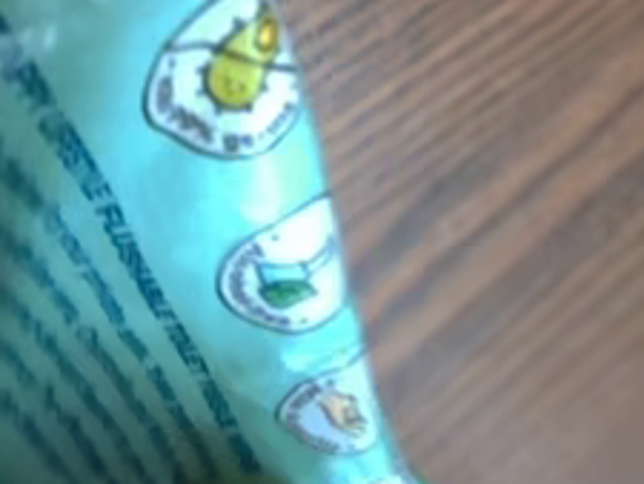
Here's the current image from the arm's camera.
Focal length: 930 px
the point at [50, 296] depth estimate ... 0.091 m
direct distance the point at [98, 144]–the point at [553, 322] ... 0.092 m
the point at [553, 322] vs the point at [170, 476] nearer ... the point at [170, 476]
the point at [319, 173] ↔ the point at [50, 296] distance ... 0.032 m
